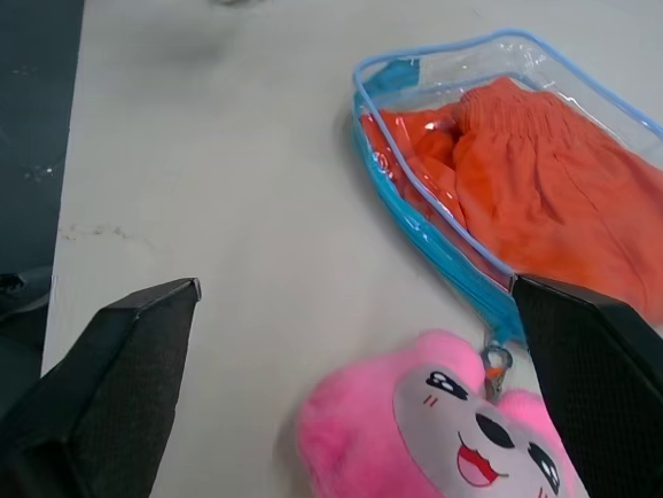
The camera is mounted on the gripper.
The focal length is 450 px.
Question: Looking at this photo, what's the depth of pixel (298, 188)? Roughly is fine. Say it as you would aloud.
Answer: Two hundred eighty millimetres

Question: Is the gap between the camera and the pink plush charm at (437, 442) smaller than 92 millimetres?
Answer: No

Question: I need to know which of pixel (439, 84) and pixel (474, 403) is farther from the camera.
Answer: Pixel (439, 84)

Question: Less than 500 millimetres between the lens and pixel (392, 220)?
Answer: Yes

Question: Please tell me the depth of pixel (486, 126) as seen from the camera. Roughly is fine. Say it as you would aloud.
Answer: Two hundred eighty-five millimetres

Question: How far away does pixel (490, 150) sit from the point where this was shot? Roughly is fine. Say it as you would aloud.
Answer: Two hundred seventy-one millimetres

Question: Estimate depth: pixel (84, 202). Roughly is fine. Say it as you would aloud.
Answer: Two hundred sixty-one millimetres

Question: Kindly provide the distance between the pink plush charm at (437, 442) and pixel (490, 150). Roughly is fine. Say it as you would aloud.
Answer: One hundred ninety-one millimetres

